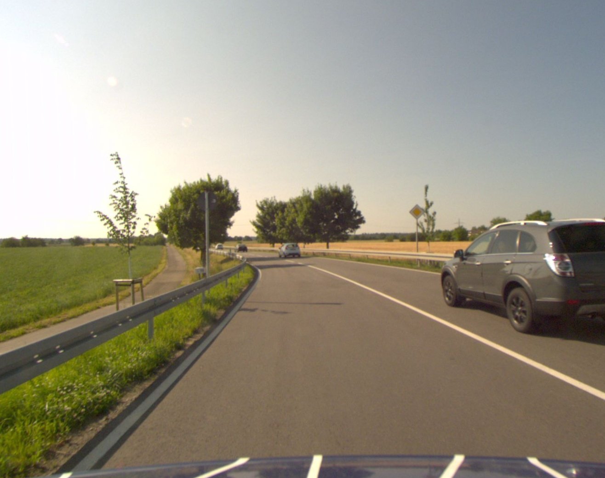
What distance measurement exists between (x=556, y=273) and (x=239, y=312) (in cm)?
722

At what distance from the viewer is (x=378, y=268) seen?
2237 cm

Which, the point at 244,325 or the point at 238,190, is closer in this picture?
the point at 244,325

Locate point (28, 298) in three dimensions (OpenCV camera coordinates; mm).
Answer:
(-16909, 3683, 26561)

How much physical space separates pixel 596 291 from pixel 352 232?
44954mm

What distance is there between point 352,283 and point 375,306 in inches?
220

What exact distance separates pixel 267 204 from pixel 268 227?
14.1 feet

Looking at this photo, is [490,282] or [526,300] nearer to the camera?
[526,300]

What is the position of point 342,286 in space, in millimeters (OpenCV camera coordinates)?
(1445, 1719, 15010)

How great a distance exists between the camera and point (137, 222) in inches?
501

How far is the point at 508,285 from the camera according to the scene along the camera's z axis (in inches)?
259

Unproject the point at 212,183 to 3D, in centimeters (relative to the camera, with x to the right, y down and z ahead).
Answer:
(-928, -579, 4412)

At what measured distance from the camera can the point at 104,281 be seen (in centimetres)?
3389

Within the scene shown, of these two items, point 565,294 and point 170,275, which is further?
point 170,275

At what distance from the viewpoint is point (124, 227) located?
40.9 feet

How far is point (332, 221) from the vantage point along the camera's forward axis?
160 feet

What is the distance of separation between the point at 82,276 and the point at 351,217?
2757 centimetres

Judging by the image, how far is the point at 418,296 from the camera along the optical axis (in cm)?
1171

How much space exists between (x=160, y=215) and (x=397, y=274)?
33300 millimetres

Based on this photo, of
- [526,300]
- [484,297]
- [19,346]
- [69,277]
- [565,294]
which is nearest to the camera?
[565,294]

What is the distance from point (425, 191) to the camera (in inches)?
1001

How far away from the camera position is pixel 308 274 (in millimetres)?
20723

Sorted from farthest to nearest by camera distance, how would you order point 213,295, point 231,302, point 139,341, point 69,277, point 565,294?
point 69,277 > point 213,295 > point 231,302 > point 139,341 > point 565,294
